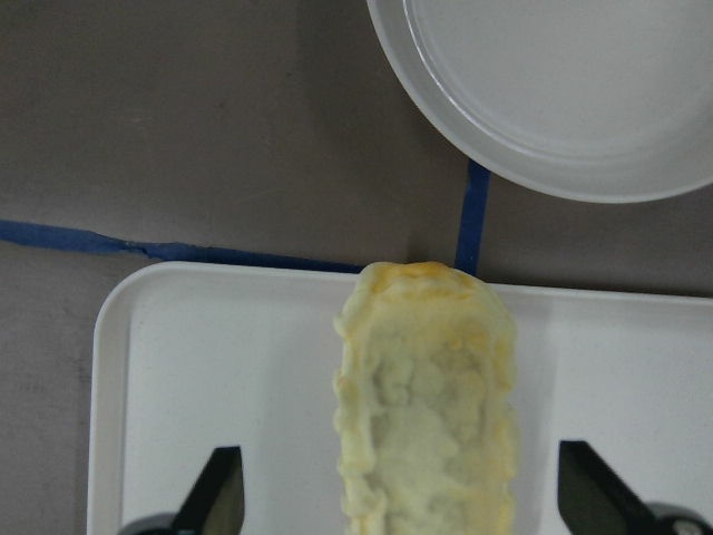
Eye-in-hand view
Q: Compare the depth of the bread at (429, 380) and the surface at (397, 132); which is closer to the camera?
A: bread at (429, 380)
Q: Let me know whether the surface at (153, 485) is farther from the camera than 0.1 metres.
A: Yes
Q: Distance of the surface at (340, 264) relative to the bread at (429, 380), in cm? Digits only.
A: 6.9
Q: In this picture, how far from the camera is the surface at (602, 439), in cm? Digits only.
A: 23.2
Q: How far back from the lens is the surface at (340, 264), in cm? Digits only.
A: 22.8
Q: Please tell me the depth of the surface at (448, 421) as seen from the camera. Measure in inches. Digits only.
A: 7.3
